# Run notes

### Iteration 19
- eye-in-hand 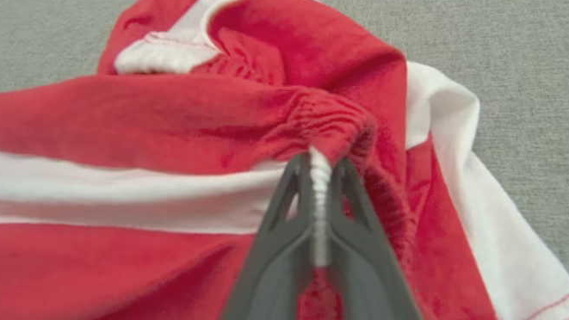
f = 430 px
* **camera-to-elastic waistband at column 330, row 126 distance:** 10 centimetres

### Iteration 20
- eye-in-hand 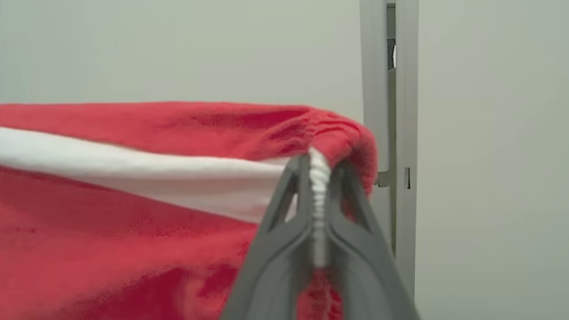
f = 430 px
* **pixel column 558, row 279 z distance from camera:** 58 centimetres
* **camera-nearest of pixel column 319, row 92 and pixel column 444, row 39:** pixel column 444, row 39

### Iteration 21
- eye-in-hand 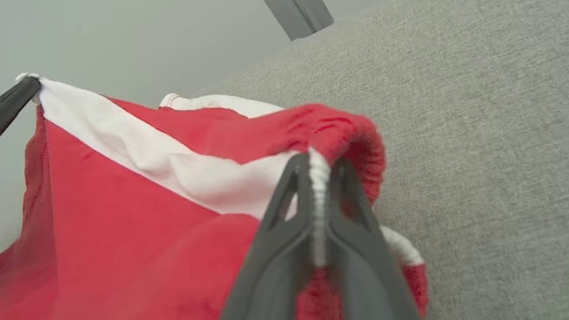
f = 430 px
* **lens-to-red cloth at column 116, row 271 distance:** 20 centimetres

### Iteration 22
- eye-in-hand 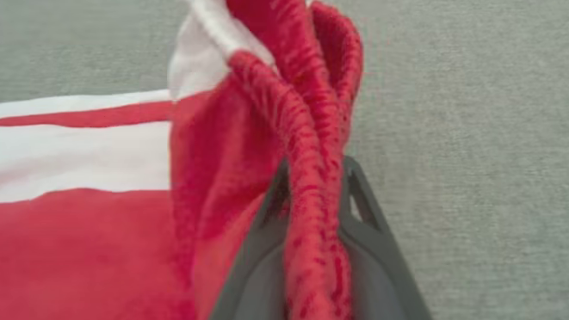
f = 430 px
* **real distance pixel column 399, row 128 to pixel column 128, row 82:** 13 centimetres
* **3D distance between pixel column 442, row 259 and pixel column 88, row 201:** 12 centimetres
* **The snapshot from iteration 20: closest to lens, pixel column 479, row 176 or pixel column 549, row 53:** pixel column 549, row 53
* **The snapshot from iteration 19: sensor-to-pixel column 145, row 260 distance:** 12 centimetres
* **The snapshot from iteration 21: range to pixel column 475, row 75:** 19 centimetres
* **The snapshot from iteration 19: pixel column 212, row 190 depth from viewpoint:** 11 centimetres
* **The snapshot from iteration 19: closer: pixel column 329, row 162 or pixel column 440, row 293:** pixel column 329, row 162
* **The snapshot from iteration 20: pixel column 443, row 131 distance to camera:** 59 centimetres
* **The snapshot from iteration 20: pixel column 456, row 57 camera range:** 56 centimetres
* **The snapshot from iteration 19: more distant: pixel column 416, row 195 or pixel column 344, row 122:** pixel column 416, row 195
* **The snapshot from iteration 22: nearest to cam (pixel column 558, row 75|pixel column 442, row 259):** pixel column 442, row 259
